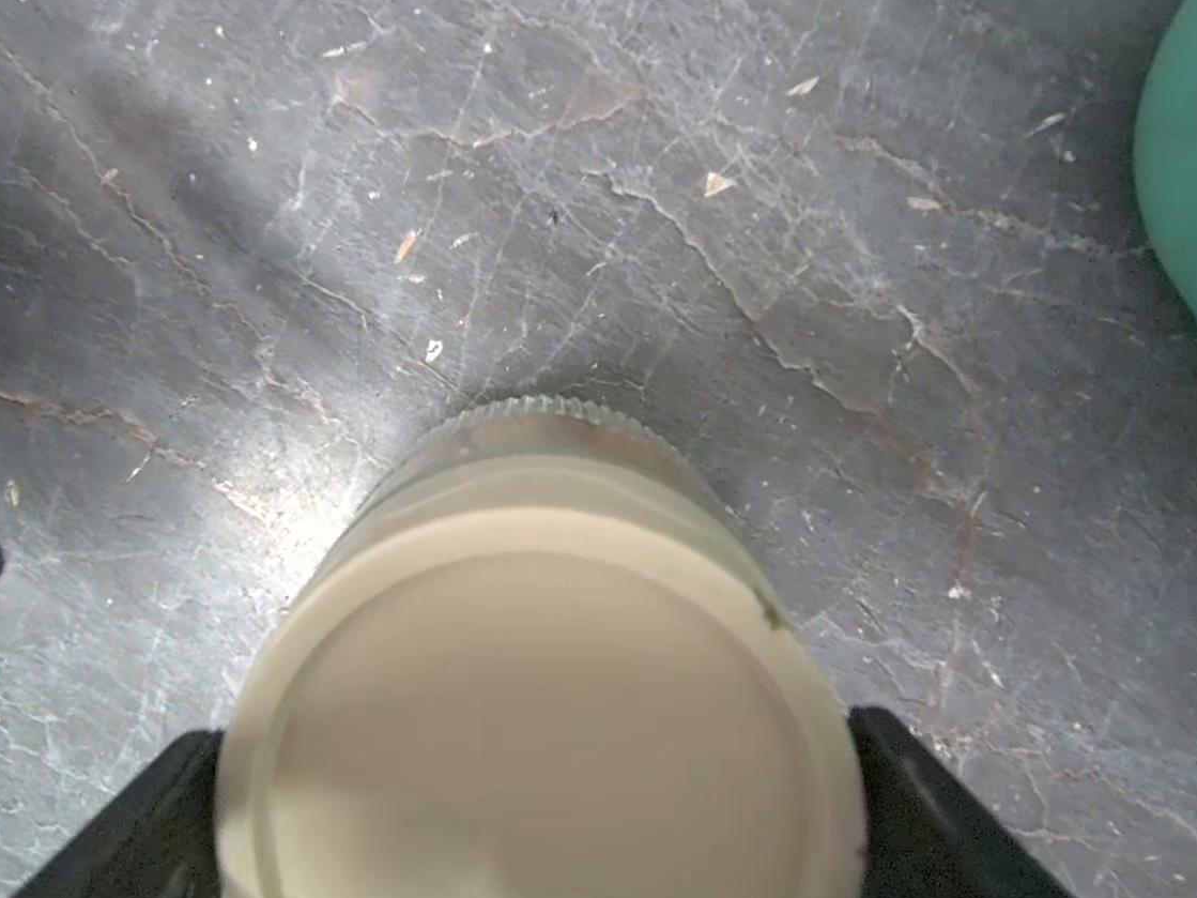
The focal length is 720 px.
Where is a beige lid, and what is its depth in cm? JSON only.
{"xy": [548, 834], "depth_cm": 8.5}
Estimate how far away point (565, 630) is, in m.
0.081
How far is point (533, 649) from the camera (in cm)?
8.1
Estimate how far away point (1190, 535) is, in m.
0.153
